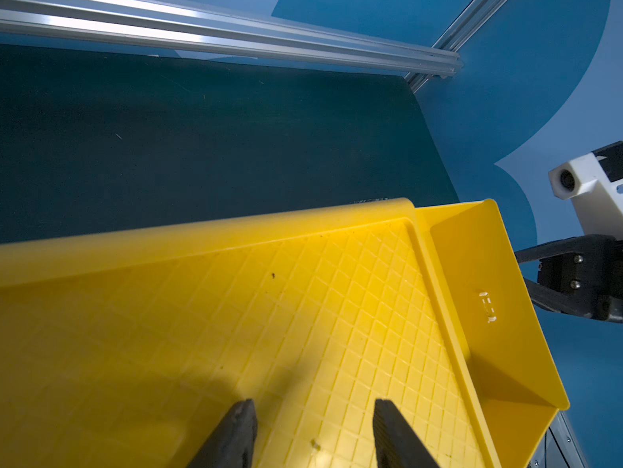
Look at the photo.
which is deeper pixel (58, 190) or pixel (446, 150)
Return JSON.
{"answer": "pixel (446, 150)"}

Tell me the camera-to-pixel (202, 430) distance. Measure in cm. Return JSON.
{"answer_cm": 9.0}

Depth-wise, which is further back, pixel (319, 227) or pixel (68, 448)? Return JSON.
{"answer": "pixel (319, 227)"}

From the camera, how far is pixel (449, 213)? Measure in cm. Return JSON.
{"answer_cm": 26.7}

